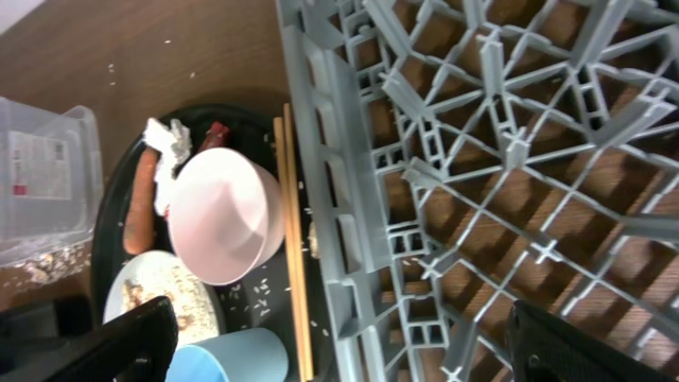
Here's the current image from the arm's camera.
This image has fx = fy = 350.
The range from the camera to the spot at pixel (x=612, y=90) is 0.21 meters.
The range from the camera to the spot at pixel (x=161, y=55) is 0.43 meters.
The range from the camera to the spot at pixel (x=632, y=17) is 0.21 meters.
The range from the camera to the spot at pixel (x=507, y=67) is 0.23 meters.
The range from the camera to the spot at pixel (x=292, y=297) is 0.30 meters.
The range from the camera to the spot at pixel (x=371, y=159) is 0.27 meters.
